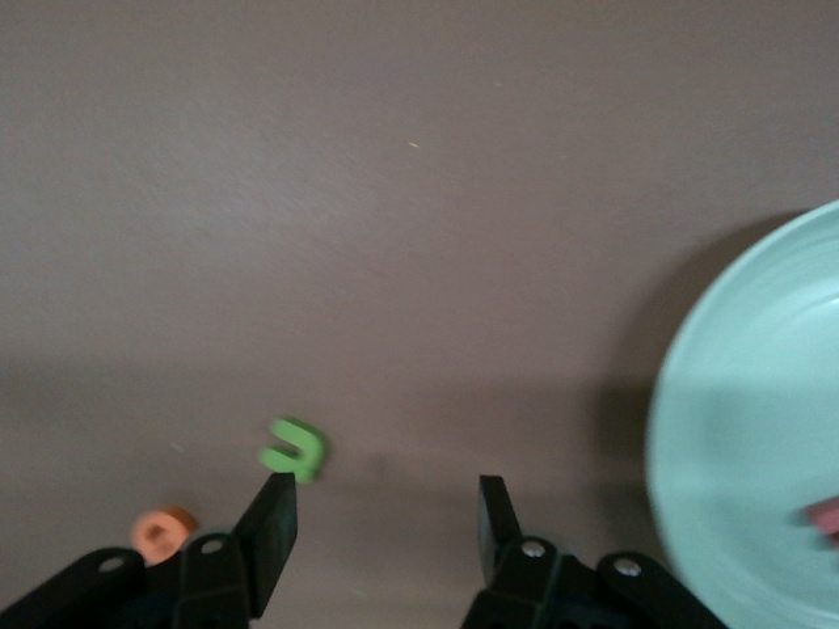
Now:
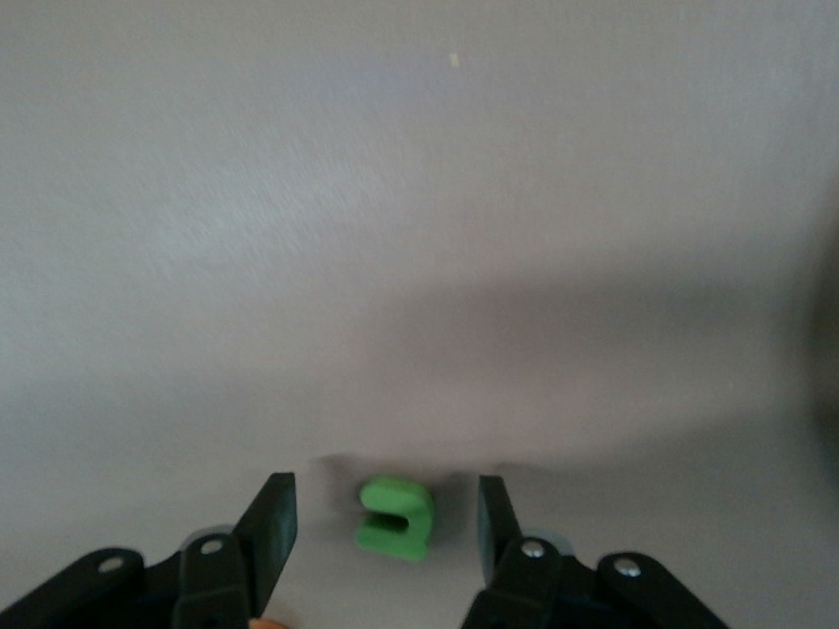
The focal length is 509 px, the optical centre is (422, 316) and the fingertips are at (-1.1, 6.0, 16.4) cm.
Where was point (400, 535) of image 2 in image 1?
[295, 460]
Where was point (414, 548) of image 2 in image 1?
[305, 471]
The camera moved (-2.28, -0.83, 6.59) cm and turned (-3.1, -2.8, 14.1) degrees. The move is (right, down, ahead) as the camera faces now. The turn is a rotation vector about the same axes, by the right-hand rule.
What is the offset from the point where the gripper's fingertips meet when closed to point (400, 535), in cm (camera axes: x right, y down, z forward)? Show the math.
In image 1: (295, 460)
Lens distortion: small
Without the rotation = (295, 460) rotated by (3.1, 2.8, -14.1) degrees = (357, 453)
Parallax in y = 453 − 535 = -82 px
Pixels from centre = 453 − 316 = 137 px
Depth = (focal length × move down − pixels from centre × move ahead) ÷ parallax = (509 × (-0.83) − 137 × 6.59) ÷ (-82) = (-422.47 − 902.83) ÷ (-82) = -1325.3 ÷ (-82) = 16.2 cm
Right of the camera = (x − centre x) × depth ÷ focal length = (400 − 422) × 16.2 ÷ 509 = -0.7 cm
Down from the camera = (y − centre y) × depth ÷ focal length = (535 − 316) × 16.2 ÷ 509 = 7.0 cm
Offset = (right, down, depth) − fingertips = (-0.7, 7.0, 16.2) − (-1.1, 6.0, 16.4) = (0.4, 1.0, -0.2) cm
Would closing now pinch that exact spot? yes
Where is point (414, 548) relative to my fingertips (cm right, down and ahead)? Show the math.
In image 1: (305, 471)
Lens distortion: small
Without the rotation = (305, 471) rotated by (3.1, 2.8, -14.1) degrees = (369, 461)
Parallax in y = 461 − 548 = -87 px
Pixels from centre = 461 − 316 = 145 px
Depth = (focal length × move down − pixels from centre × move ahead) ÷ parallax = (509 × (-0.83) − 145 × 6.59) ÷ (-87) = (-422.47 − 955.55) ÷ (-87) = -1378.02 ÷ (-87) = 15.8 cm
Right of the camera = (x − centre x) × depth ÷ focal length = (414 − 422) × 15.8 ÷ 509 = -0.2 cm
Down from the camera = (y − centre y) × depth ÷ focal length = (548 − 316) × 15.8 ÷ 509 = 7.2 cm
Offset = (right, down, depth) − fingertips = (-0.2, 7.2, 15.8) − (-1.1, 6.0, 16.4) = (0.9, 1.2, -0.6) cm
Would closing now pinch that exact spot? maybe
